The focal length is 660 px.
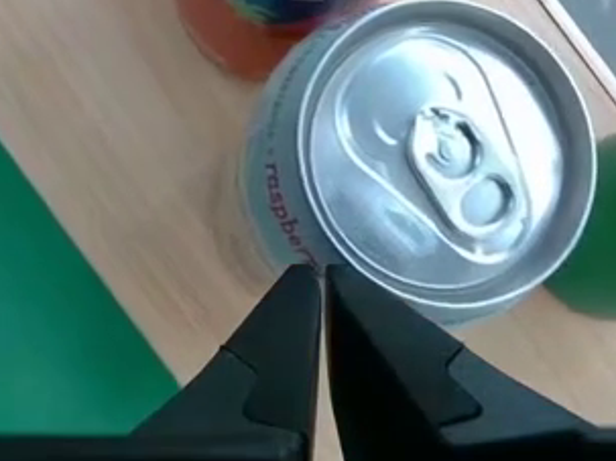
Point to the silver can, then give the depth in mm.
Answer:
(425, 173), 114 mm

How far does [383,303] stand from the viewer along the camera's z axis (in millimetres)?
90

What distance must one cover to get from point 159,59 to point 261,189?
126 mm

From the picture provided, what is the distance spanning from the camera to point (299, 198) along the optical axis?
0.109 m

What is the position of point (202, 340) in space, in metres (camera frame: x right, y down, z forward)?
(-0.036, 0.036, 0.223)

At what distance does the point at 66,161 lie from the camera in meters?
0.217

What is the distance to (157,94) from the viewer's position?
224 millimetres

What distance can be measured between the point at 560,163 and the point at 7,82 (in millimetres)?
176

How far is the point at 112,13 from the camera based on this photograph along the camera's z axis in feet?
0.731

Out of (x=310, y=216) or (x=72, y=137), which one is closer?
(x=310, y=216)

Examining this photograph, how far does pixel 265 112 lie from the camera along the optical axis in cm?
12.1

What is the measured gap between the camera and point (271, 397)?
2.56 inches

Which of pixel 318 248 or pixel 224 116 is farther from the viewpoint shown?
pixel 224 116

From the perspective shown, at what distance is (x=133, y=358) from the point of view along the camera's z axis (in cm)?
26.1

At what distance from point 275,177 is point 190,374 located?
0.127 meters

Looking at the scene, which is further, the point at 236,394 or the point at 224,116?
the point at 224,116

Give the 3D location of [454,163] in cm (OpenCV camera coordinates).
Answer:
(2.5, -1.2, 11.7)

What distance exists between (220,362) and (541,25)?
230 millimetres
